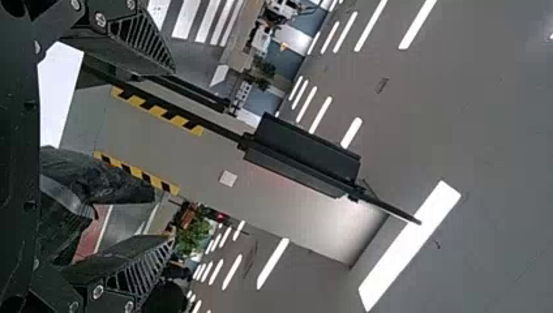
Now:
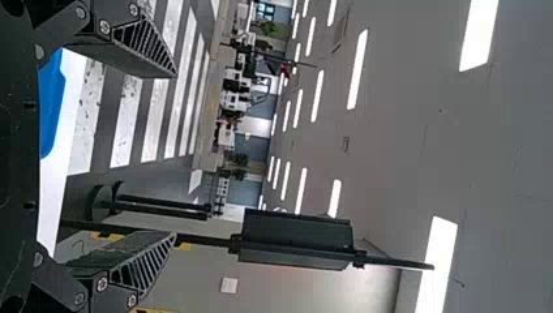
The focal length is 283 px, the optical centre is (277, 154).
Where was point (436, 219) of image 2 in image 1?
[441, 184]
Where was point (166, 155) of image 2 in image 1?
[197, 39]
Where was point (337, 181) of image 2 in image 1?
[357, 120]
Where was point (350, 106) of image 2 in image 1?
[402, 45]
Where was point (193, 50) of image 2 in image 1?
out of view
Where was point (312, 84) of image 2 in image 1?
[370, 8]
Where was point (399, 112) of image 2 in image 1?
[454, 67]
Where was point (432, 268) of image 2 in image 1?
[419, 223]
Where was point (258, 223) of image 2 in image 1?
[273, 130]
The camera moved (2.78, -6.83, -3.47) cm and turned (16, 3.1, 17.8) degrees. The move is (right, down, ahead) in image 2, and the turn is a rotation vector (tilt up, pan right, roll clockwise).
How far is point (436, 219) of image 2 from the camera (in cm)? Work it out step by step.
In image 1: (441, 184)
Lens distortion: small
Without the rotation = (441, 184) rotated by (-16, -3.1, -17.8) degrees = (442, 213)
Disparity in x = 442 - 436 = 6 px, too small to triangulate
Depth by eye ≈ 220.8 cm
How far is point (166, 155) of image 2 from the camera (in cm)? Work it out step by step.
In image 1: (197, 39)
Lens distortion: small
Without the rotation = (197, 39) rotated by (-16, -3.1, -17.8) degrees = (167, 152)
Disparity in y = 152 - 155 = -3 px, too small to triangulate
Depth by eye ≈ 399.7 cm
